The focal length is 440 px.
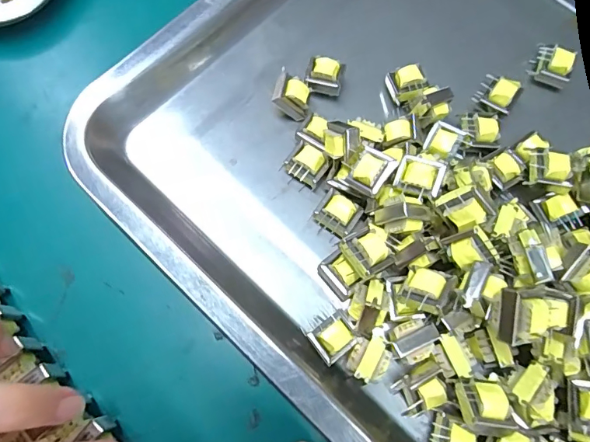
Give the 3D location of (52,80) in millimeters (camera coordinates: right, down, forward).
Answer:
(-138, -80, 248)

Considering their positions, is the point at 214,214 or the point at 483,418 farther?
the point at 214,214

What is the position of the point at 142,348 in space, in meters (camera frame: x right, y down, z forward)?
(-0.071, 0.059, 0.203)

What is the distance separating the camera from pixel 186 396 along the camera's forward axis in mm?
196

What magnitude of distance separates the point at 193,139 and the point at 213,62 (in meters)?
0.047

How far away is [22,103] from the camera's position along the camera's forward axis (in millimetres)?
241

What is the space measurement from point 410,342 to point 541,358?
50mm

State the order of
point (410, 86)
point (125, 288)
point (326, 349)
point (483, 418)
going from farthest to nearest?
point (410, 86) → point (125, 288) → point (326, 349) → point (483, 418)

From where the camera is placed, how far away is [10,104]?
24.1cm

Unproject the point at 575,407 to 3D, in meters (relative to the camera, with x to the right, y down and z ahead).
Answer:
(0.107, 0.071, 0.169)

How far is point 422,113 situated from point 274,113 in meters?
0.078

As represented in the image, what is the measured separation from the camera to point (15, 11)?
9.54 inches

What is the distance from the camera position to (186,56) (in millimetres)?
238

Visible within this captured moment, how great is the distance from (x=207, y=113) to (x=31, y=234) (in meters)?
0.109

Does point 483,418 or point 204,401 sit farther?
point 204,401

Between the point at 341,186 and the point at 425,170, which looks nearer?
the point at 425,170

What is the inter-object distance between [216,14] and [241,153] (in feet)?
0.264

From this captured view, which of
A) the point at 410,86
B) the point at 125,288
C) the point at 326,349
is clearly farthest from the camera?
the point at 410,86

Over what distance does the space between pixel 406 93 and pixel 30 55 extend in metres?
0.212

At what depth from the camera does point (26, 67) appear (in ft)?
0.814

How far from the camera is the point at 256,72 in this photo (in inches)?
9.85

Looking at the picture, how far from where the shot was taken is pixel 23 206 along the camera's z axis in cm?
22.5

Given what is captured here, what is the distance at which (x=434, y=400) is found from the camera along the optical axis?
0.180 metres
